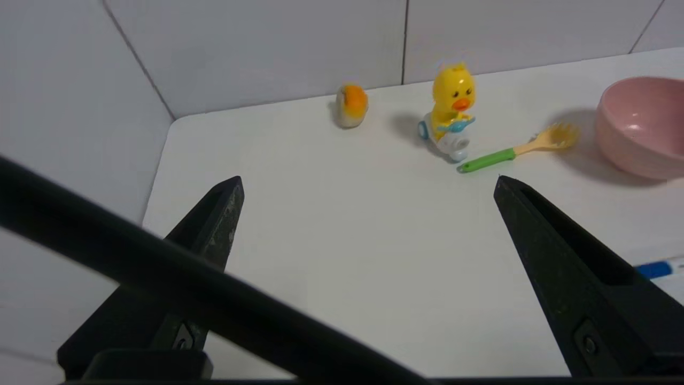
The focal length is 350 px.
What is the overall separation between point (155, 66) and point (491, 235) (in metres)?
0.537

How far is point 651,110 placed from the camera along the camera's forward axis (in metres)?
0.453

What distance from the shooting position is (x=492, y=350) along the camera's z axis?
33.0cm

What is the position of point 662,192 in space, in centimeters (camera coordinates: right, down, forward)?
(39.2, -0.2, 41.5)

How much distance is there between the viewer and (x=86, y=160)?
386mm

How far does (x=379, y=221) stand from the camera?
0.431 metres

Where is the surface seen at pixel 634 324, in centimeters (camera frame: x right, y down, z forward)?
(5.6, 2.5, 6.5)

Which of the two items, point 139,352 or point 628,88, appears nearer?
point 139,352

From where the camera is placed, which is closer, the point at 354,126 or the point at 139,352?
the point at 139,352

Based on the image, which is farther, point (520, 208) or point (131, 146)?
point (131, 146)

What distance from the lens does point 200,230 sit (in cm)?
8.7

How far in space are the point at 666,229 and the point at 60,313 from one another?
650 mm

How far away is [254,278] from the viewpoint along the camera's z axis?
1.314 ft

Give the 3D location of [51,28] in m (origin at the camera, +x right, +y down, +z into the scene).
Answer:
(-0.302, -0.174, 0.356)

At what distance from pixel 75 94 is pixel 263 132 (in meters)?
0.243

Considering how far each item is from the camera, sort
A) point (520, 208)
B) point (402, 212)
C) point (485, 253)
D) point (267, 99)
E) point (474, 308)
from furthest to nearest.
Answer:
point (267, 99), point (402, 212), point (485, 253), point (474, 308), point (520, 208)

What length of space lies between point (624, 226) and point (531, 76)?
296 mm

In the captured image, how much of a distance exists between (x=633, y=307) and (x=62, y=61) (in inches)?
19.44

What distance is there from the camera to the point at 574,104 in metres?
0.522

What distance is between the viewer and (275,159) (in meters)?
0.512

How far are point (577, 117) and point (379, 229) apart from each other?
1.158 feet

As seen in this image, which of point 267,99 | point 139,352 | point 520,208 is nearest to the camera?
point 139,352

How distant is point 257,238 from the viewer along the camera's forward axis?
43.2 cm
